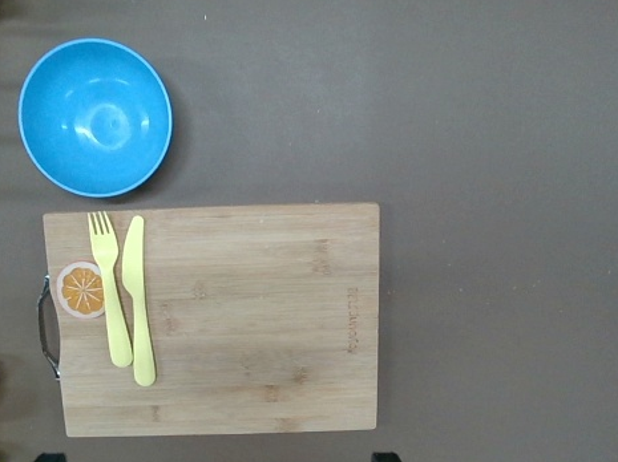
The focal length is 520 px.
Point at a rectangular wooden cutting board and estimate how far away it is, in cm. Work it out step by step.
Location: (237, 319)
Edges: (58, 324), (377, 316)
Size in pixels = √((377 − 58)² + (324 − 316)²) = 319 px
True size ≈ 32.3 cm
Distance from the camera = focal length × true size / size in pixels = 520 × 32.3 / 319 = 52.7 cm
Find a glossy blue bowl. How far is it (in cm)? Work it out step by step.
Location: (97, 116)
Edges: (38, 61), (151, 174)
Size in pixels = √((151 − 38)² + (174 − 61)²) = 160 px
True size ≈ 13.5 cm
Distance from the camera = focal length × true size / size in pixels = 520 × 13.5 / 160 = 43.9 cm
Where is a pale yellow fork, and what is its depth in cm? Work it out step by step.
Location: (109, 284)
Edges: (99, 212), (123, 366)
Size in pixels = √((123 − 99)² + (366 − 212)²) = 156 px
True size ≈ 15.6 cm
Distance from the camera = focal length × true size / size in pixels = 520 × 15.6 / 156 = 52.0 cm
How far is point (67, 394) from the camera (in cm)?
53.8
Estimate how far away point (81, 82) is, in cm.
47.1
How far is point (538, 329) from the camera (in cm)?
53.5
